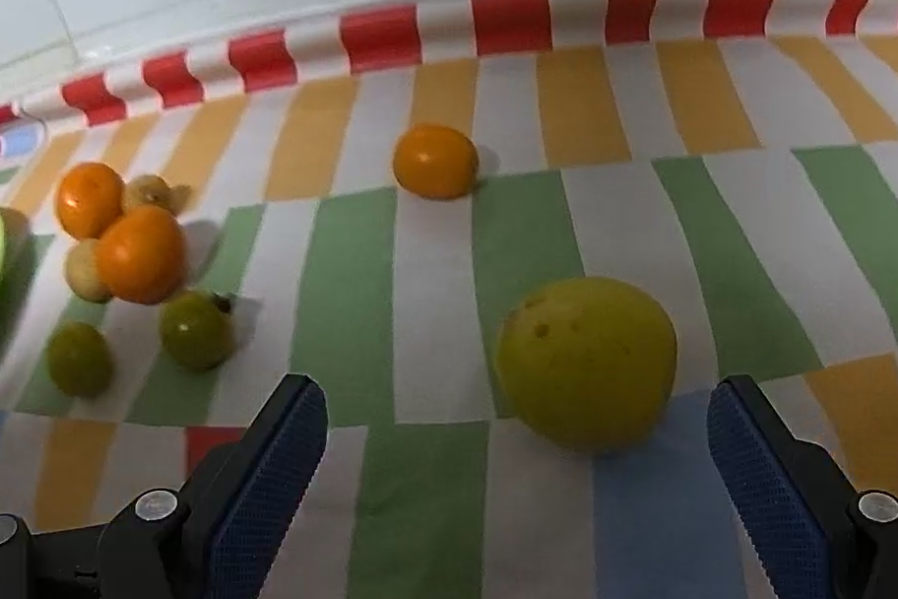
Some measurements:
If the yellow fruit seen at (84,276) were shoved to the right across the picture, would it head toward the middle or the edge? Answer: the middle
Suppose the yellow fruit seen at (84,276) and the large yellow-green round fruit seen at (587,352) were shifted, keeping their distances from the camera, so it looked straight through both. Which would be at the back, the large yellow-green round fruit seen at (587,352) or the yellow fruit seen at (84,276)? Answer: the yellow fruit
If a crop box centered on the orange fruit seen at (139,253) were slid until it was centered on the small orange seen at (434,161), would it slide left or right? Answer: right
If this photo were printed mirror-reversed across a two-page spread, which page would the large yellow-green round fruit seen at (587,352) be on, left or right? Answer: left
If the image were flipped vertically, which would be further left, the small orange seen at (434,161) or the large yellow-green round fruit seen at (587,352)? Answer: the small orange
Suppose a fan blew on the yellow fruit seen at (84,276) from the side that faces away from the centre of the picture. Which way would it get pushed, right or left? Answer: right
